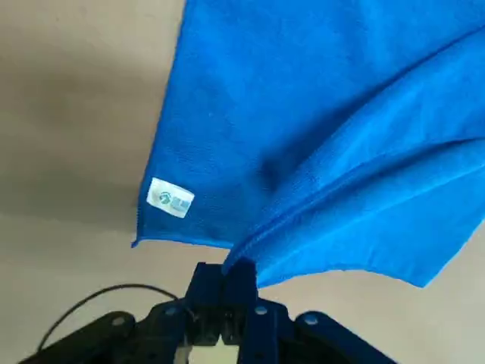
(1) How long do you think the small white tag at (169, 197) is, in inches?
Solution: 1.3
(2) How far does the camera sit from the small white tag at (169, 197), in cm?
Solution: 22.9
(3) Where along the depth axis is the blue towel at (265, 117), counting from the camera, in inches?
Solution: 8.7
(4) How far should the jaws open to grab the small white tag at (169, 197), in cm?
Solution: 2.3
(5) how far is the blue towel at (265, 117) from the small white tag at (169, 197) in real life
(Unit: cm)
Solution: 9.7
